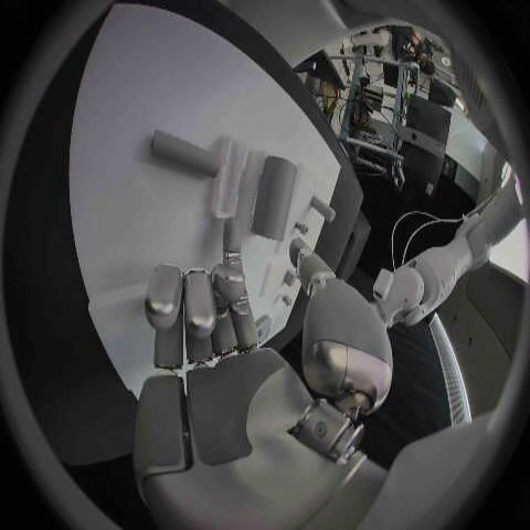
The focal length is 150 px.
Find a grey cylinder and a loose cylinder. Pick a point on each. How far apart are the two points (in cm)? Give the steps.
Grey cylinder: pixel (273, 198), depth ≈ 12.7 cm
Loose cylinder: pixel (184, 154), depth ≈ 8.0 cm
Gap across the image ≈ 6.2 cm
Depth gap = 12.7 − 8.0 = 4.7 cm
Total distance = √(gap across the image² + depth gap²) = √(6.2² + 4.7²) = 7.8 cm
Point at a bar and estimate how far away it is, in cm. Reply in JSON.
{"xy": [224, 178], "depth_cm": 11.3}
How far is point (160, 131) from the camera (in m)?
0.065
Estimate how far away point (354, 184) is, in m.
0.390
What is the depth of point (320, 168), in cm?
21.1
